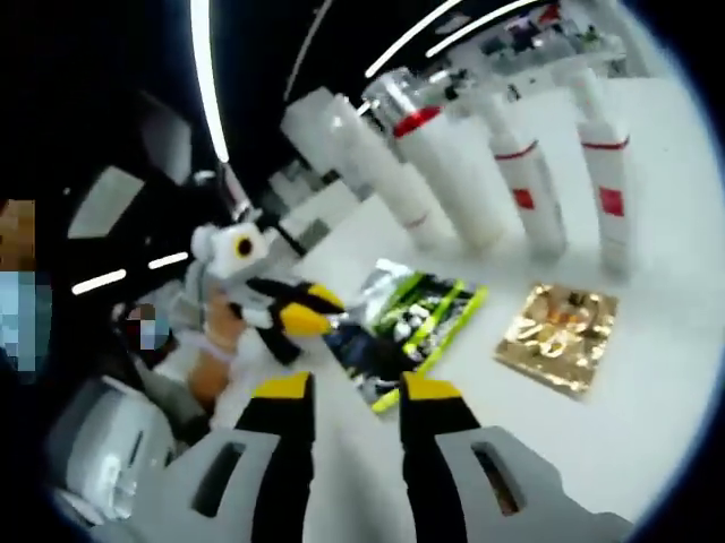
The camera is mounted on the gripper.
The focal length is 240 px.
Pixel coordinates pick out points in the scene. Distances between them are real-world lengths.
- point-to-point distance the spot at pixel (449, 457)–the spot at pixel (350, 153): 22 cm
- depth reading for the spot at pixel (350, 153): 20 cm
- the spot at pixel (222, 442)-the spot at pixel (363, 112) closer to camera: the spot at pixel (222, 442)
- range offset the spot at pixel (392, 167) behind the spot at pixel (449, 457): 14 cm
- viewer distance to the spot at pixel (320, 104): 373 cm
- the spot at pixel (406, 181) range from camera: 19 cm
